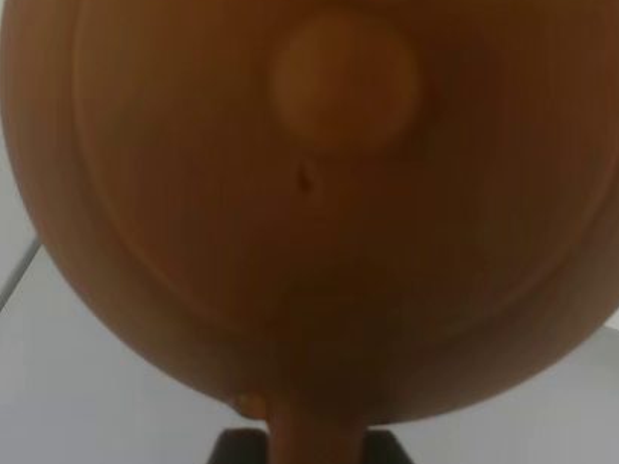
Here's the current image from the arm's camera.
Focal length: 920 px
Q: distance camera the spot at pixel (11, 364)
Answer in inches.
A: 12.3
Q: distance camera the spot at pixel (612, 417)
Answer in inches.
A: 12.2
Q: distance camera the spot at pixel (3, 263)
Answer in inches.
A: 12.6
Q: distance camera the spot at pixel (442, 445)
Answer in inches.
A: 12.2
